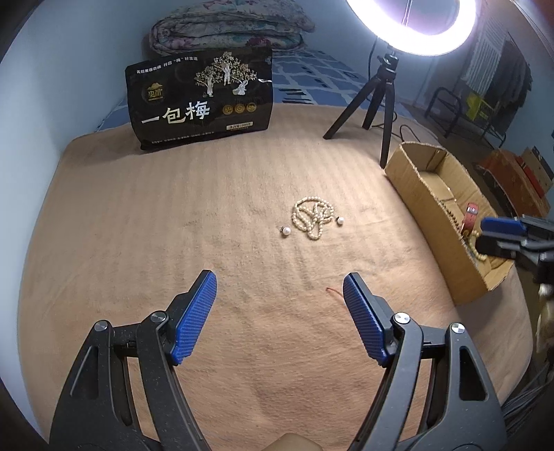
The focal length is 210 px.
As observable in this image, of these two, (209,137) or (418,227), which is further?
(209,137)

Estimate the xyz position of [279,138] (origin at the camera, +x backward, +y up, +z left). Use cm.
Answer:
(-35.4, 13.9, -0.3)

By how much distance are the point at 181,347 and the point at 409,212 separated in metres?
0.330

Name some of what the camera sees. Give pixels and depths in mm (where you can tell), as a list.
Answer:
- pearl necklace [313,217]
- bed [139,243]: 213 mm

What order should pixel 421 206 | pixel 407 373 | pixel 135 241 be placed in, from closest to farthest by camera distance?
pixel 407 373, pixel 135 241, pixel 421 206

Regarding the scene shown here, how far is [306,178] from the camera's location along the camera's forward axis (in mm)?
299

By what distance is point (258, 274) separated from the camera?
0.212 m

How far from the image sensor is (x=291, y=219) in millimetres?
256

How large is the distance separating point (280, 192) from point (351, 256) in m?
0.122

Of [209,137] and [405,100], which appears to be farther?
[405,100]

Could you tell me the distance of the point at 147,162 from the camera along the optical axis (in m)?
0.290

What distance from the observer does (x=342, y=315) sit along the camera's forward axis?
193mm

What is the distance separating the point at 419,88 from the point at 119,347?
2382 mm

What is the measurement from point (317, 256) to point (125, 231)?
0.236 m

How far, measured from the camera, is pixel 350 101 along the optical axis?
535 mm

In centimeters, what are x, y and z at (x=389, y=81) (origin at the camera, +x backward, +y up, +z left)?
(-26.5, 22.6, -18.5)

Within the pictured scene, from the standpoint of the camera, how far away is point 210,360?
0.156 m

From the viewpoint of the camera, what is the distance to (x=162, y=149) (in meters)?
0.310
